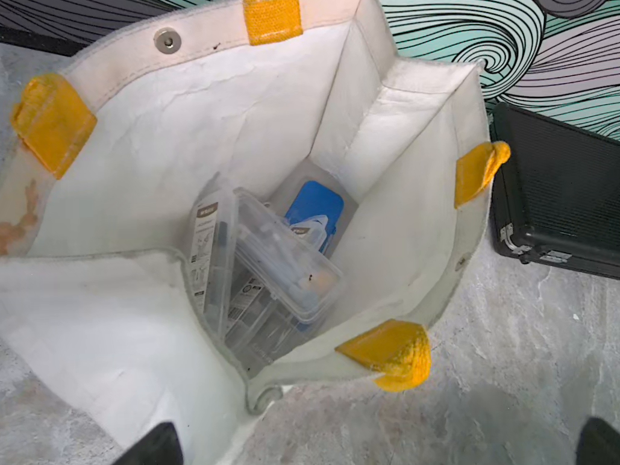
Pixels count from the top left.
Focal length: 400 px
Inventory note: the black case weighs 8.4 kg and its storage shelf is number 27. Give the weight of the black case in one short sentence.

The black case weighs 8.4 kg.

Estimate how far from the lens pixel (608, 371) is. Round it.

About 18 inches

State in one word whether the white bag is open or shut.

Open

Hey, which is nearer the camera, the canvas bag seen at (159, 127) or pixel (121, 18)?

The canvas bag seen at (159, 127)

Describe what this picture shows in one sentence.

A white bag with yellow-orange fabric loops sits on a grey mottled surface with clear plastic cases inside it, next to a black case and a wavy-patterned fabric or panel.

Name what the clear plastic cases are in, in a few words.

In the white bag

